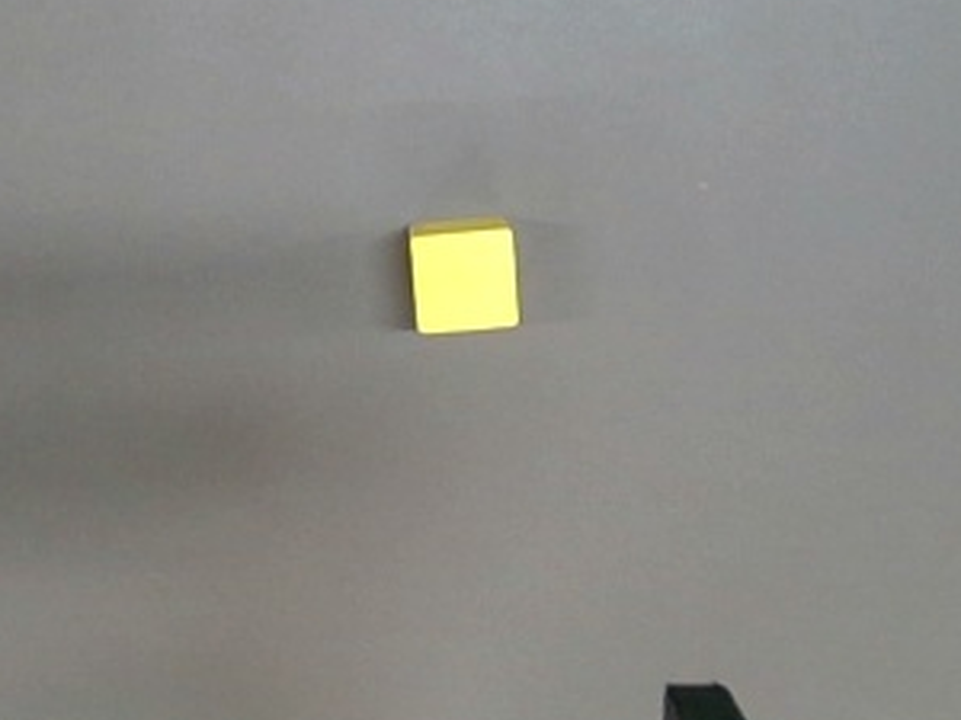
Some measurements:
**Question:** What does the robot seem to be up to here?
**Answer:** It may be getting ready to pick up the yellow block, though it isn't holding it yet.

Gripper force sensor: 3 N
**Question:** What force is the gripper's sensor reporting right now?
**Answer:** The gripper force sensor reads 3 N.

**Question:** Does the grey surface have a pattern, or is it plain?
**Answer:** plain, with soft shadows

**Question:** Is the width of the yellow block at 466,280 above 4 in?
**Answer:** no

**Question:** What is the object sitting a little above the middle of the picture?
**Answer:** a yellow block

